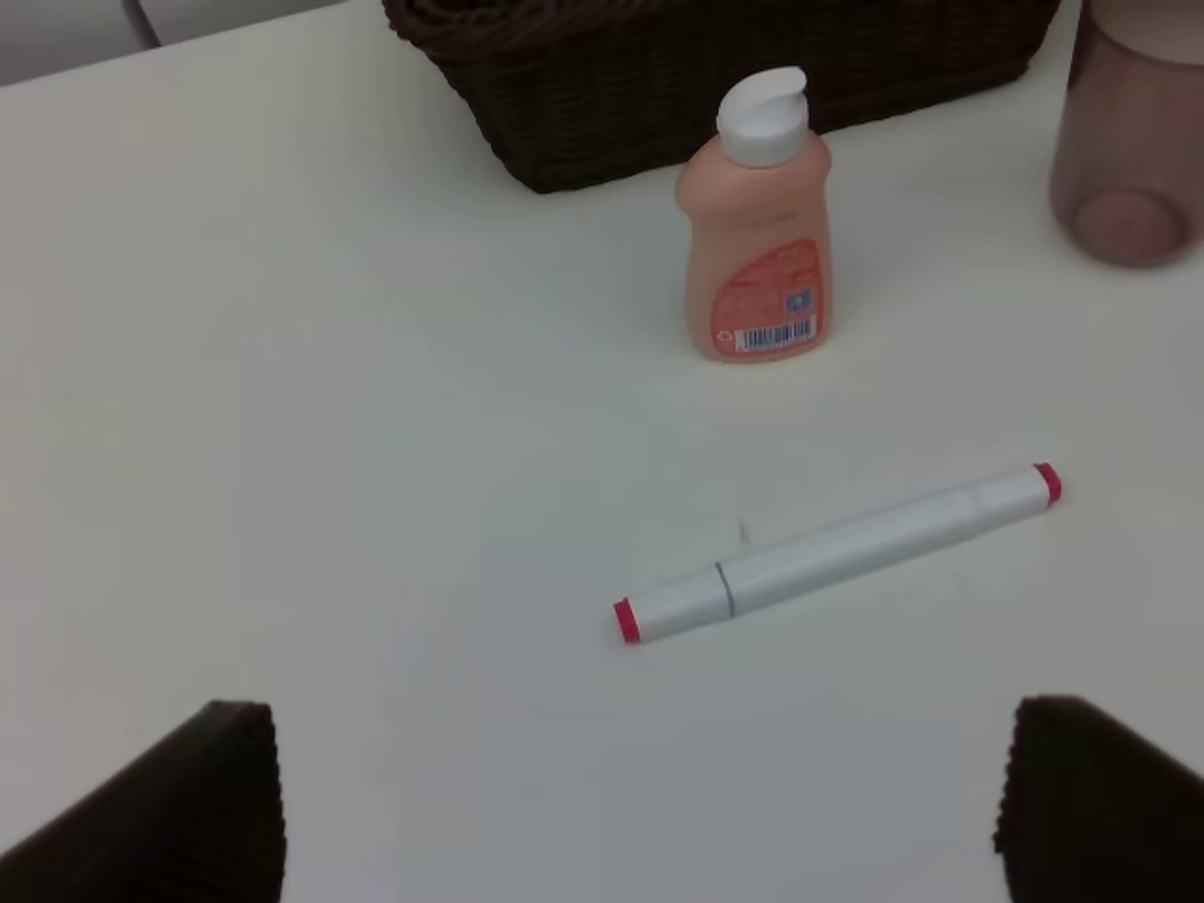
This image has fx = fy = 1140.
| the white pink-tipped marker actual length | 0.157 metres |
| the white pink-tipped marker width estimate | 0.017 metres |
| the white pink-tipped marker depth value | 0.383 metres |
